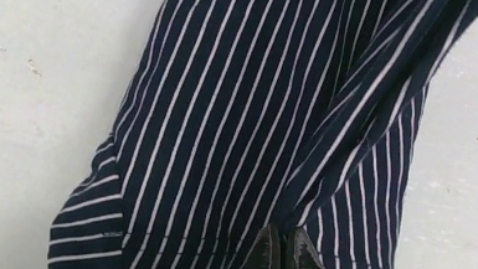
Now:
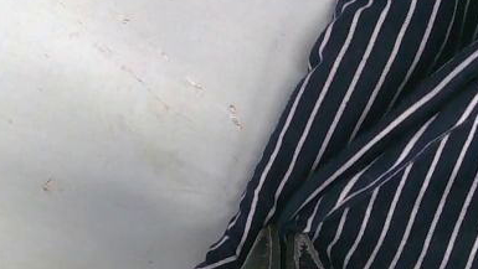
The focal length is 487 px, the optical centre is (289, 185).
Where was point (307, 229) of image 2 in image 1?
moved
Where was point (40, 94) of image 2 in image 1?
out of view
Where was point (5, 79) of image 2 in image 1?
out of view
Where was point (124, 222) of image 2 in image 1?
out of view
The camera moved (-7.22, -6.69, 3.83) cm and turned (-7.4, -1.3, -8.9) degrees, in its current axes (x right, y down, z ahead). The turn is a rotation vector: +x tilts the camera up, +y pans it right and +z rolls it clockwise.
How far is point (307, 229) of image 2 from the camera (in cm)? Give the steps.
In image 1: it moved, so can't triangulate
Depth ~ 14.7 cm
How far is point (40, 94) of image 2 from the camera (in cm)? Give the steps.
In image 1: out of view, so can't triangulate
Depth ~ 15.3 cm
